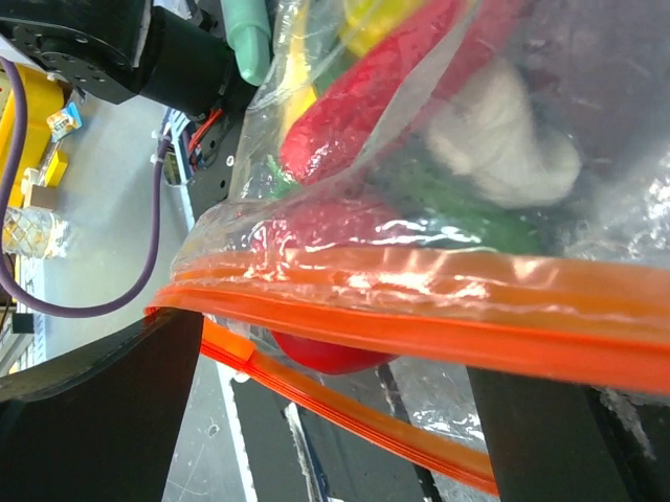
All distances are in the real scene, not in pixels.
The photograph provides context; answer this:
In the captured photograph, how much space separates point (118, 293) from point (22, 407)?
0.411 meters

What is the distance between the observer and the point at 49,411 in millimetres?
70

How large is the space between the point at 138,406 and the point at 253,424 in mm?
193

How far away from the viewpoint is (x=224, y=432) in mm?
298

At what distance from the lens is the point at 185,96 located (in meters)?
0.326

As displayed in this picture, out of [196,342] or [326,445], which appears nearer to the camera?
[196,342]

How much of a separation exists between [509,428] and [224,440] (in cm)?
23.7

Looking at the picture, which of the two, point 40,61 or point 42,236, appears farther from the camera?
point 42,236

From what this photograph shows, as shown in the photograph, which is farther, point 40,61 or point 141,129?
point 141,129

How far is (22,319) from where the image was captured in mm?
599

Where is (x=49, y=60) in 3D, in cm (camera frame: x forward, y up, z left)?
(26.5, 11.3, 16.9)

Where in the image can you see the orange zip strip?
(478, 303)

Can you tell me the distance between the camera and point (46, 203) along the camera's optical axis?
60.7 cm

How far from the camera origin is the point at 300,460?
9.79 inches

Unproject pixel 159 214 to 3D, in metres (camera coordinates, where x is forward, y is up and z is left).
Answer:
(0.405, 0.032, 0.157)

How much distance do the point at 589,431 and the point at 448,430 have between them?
0.444 ft

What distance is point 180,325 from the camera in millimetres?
128

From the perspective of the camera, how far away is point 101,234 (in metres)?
0.490
